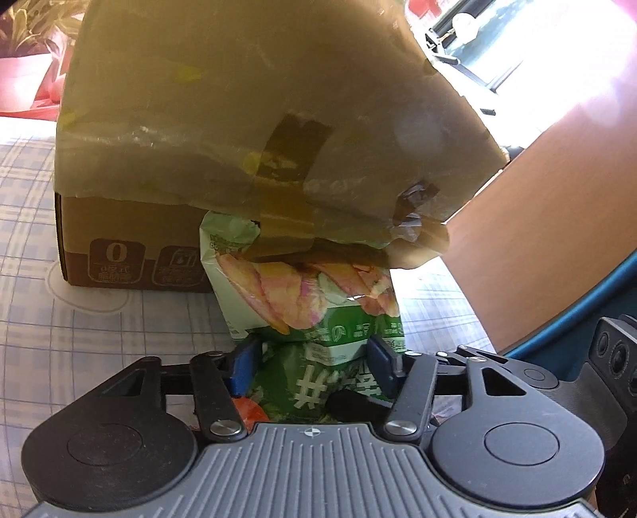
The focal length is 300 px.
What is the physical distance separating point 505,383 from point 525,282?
51.8cm

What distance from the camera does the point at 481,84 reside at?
1.17 meters

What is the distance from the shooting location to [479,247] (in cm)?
54.1

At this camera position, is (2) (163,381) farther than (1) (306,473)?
Yes

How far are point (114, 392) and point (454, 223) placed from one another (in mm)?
648

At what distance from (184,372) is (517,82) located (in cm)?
175.7

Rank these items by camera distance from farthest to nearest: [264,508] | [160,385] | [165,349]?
[165,349]
[160,385]
[264,508]

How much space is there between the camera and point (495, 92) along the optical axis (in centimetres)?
114.4

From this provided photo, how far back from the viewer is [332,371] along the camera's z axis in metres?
0.13

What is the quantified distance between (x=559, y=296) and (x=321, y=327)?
0.53m

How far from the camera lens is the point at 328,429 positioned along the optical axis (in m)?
0.06

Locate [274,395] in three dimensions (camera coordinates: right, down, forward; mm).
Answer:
(-17, 58, 127)

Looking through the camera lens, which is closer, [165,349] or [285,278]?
[285,278]

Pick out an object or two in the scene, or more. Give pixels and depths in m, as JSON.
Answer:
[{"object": "checked tablecloth", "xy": [60, 319], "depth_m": 0.134}]

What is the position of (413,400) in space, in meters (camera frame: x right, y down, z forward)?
(0.027, 0.035, 0.070)

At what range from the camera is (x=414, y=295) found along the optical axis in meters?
0.41

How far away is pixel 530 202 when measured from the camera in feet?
1.49

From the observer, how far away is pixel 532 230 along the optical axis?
1.490ft
